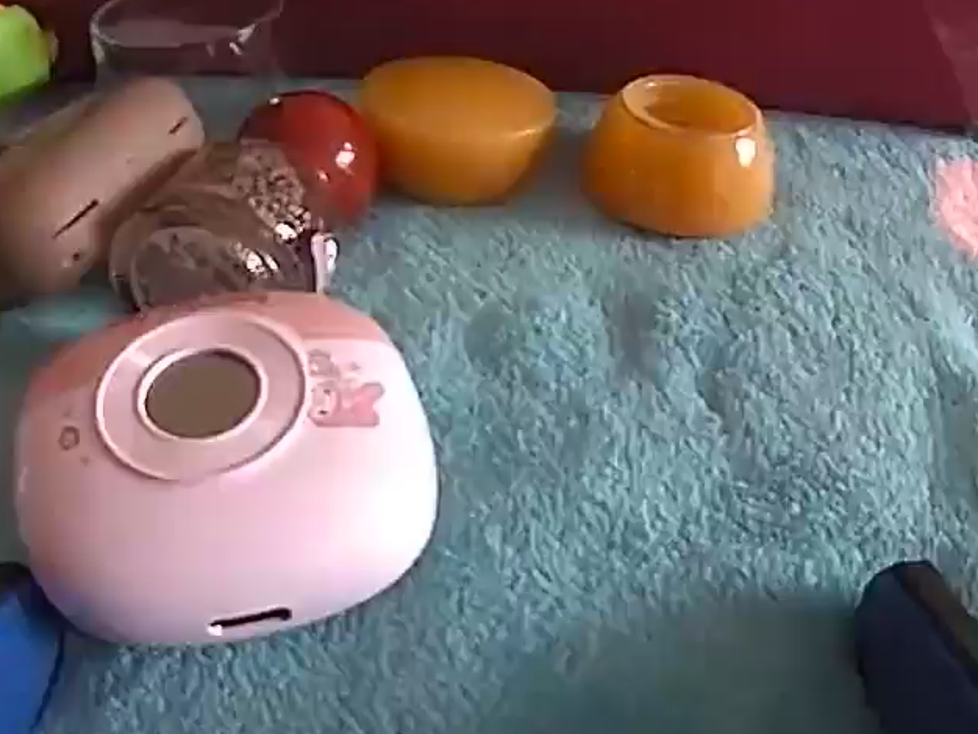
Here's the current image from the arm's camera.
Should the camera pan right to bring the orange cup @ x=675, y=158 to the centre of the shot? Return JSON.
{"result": "yes"}
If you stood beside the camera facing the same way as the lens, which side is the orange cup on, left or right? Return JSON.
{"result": "right"}
